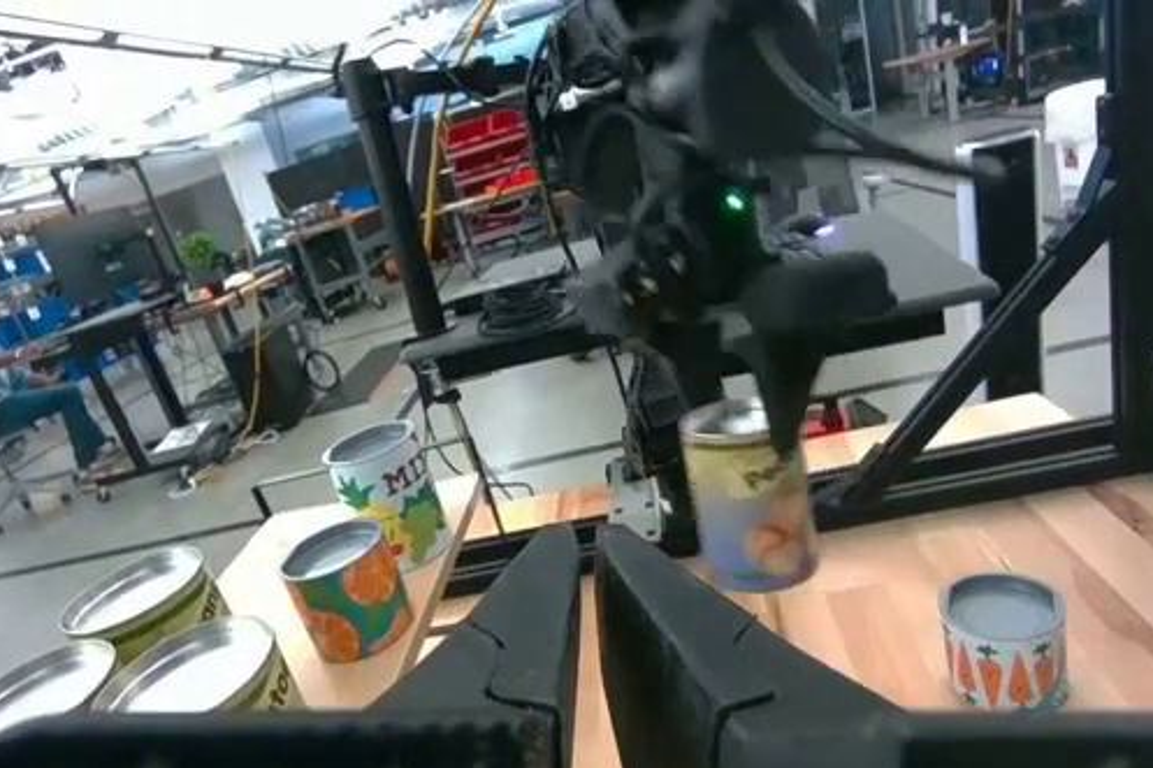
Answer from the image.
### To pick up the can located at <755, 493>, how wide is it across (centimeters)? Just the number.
6.5

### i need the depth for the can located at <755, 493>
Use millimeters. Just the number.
423

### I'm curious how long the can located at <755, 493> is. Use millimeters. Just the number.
115

